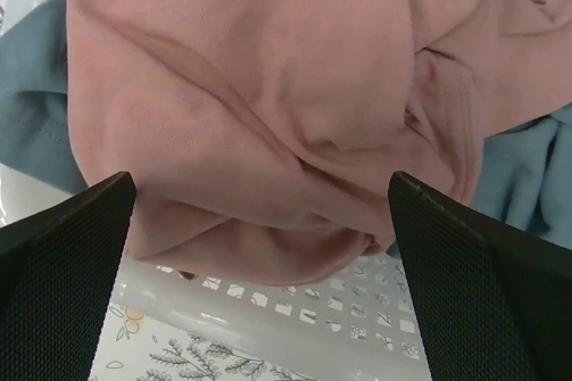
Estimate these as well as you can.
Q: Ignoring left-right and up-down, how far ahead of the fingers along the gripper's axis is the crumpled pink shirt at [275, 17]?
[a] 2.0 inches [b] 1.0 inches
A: [a]
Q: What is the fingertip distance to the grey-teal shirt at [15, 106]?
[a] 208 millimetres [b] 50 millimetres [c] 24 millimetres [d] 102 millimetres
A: [d]
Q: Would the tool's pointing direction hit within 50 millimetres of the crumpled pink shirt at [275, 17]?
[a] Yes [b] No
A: [a]
